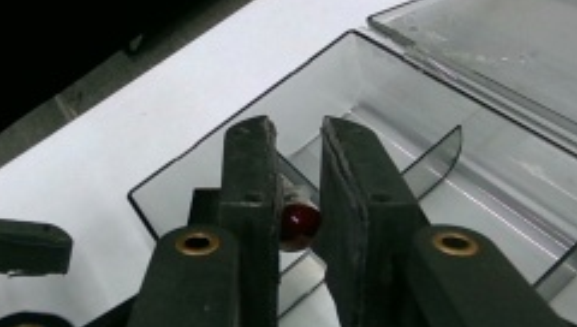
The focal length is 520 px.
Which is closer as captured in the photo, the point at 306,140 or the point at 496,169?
the point at 496,169

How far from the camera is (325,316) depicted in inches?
7.95

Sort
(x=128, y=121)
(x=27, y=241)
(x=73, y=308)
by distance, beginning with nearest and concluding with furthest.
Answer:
1. (x=27, y=241)
2. (x=73, y=308)
3. (x=128, y=121)

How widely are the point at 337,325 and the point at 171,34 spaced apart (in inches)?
54.43

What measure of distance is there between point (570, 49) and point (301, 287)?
0.497 ft

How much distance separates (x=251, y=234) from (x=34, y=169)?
260 mm

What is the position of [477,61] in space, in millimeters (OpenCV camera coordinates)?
(74, -40, 208)

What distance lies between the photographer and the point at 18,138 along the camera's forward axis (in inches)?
53.25

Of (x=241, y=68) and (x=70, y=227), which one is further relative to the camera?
(x=241, y=68)

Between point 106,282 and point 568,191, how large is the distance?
0.631ft

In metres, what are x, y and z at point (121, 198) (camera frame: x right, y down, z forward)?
(-0.087, 0.018, 0.268)

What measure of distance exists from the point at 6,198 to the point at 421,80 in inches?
9.15

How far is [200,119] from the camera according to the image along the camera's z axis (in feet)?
0.94

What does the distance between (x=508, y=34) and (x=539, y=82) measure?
40 millimetres

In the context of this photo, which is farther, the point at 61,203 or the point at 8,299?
the point at 61,203

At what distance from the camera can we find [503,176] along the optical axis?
0.21 m

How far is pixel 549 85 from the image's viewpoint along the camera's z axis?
7.79 inches

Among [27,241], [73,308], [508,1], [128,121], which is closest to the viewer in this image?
[27,241]

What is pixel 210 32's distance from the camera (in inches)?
13.13

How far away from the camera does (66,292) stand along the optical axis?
9.46 inches

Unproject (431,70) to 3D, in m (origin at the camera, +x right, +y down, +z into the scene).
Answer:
(0.056, -0.037, 0.208)

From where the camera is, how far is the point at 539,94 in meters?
0.19

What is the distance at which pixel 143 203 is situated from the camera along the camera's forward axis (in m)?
0.21
